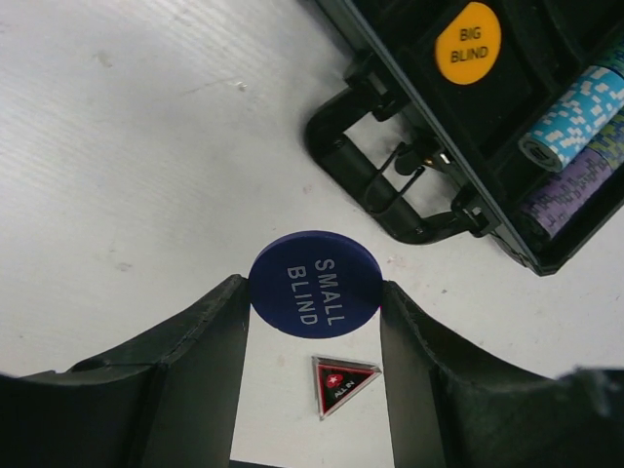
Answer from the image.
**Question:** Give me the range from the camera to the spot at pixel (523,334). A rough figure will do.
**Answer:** Approximately 43 centimeters

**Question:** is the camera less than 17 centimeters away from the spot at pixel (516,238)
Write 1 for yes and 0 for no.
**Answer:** 0

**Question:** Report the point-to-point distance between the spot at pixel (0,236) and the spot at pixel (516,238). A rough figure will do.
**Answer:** Approximately 33 centimeters

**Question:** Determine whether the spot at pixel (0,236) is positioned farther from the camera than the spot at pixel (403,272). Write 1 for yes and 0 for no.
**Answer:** 0

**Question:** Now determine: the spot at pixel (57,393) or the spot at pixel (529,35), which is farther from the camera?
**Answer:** The spot at pixel (529,35)

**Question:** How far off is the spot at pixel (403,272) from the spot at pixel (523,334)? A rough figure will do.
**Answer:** Approximately 19 centimeters

